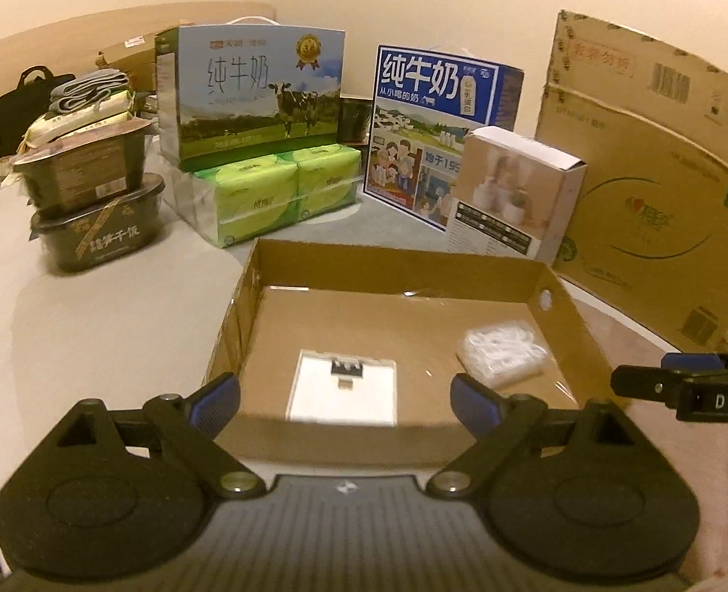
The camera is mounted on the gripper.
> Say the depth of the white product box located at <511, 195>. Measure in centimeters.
Approximately 38.0 cm.
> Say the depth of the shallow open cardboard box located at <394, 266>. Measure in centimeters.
Approximately 38.4 cm.
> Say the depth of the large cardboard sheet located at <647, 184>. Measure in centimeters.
Approximately 34.9 cm.
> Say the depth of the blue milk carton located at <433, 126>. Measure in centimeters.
Approximately 49.3 cm.
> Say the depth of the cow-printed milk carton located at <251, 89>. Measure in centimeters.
Approximately 41.3 cm.
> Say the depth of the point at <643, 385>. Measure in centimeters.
Approximately 15.0 cm.
